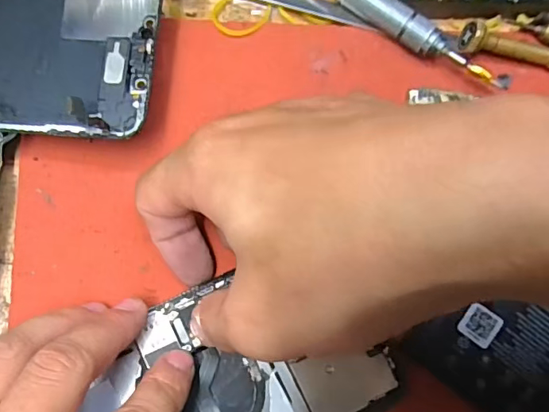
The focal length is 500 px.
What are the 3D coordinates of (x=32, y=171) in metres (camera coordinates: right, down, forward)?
(-0.107, -0.015, 0.208)

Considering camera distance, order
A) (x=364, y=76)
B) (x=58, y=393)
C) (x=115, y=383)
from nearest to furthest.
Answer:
(x=58, y=393) → (x=115, y=383) → (x=364, y=76)

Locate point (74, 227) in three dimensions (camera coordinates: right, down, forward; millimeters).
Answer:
(-88, 9, 206)

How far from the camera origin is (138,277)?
0.678 ft

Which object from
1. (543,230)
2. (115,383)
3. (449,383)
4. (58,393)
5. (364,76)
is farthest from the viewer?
(364,76)

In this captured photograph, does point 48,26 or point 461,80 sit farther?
point 461,80

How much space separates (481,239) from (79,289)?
0.158 m

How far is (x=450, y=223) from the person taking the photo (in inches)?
4.14

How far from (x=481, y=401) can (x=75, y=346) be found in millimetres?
169

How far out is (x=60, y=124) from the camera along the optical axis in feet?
0.647

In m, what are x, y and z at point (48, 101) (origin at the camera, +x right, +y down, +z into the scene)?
(-0.094, -0.043, 0.200)

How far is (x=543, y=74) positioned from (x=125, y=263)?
0.211m

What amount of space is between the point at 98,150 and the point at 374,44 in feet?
0.446

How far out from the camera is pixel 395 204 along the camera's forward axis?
11.0 centimetres

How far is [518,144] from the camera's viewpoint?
0.351 ft

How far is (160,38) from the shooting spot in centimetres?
23.9

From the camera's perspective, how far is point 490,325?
22.5cm

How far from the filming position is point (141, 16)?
21.1cm

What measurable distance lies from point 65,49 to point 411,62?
0.154 m

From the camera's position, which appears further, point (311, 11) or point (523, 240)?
point (311, 11)

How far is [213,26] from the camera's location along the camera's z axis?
240 millimetres

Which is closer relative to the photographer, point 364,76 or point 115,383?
point 115,383
